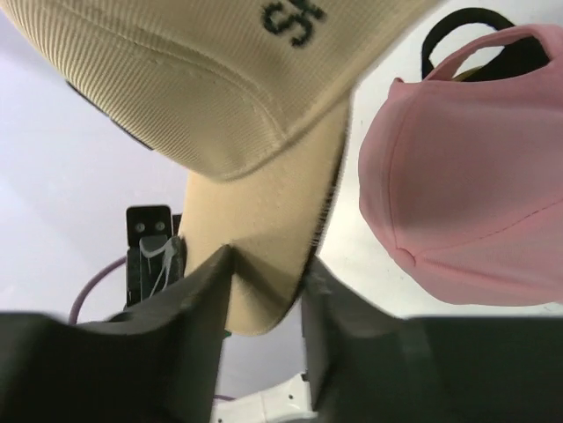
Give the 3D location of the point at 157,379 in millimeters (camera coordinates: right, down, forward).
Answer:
(-22, 29, 61)

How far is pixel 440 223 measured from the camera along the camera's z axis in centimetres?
19.2

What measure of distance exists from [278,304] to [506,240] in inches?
5.01

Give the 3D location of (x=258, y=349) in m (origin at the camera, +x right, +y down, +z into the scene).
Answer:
(-0.063, 0.353, 0.915)

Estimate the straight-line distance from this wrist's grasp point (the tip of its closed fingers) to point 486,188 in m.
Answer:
0.118

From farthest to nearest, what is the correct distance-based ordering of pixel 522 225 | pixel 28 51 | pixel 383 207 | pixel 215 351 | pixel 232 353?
1. pixel 232 353
2. pixel 28 51
3. pixel 383 207
4. pixel 522 225
5. pixel 215 351

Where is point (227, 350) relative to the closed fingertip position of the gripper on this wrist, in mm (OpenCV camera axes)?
(-133, 326, 732)

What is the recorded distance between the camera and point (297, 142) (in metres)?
0.109

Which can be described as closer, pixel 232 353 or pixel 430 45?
pixel 430 45

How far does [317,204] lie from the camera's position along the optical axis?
110mm

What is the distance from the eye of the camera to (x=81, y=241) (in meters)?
0.736

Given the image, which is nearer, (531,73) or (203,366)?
(203,366)

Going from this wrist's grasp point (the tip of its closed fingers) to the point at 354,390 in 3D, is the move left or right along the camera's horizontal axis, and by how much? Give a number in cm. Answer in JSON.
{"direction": "right", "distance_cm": 1.9}

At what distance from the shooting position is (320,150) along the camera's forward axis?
104 mm

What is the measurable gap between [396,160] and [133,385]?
0.182m

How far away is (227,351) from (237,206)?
826 mm

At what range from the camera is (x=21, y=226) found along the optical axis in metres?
0.693

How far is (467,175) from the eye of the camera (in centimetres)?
17.8

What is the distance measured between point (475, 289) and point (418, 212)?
0.203 ft

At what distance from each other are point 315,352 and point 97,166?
77.1cm

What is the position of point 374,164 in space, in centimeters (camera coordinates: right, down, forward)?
(5.9, -3.3, 22.0)

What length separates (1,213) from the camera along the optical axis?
2.225ft

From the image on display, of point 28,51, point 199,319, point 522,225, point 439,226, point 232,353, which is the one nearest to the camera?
point 199,319

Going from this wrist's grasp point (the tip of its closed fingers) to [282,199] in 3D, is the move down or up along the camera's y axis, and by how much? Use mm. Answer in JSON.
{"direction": "up", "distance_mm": 22}

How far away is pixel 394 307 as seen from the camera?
596mm

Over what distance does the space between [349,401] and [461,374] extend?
37 mm
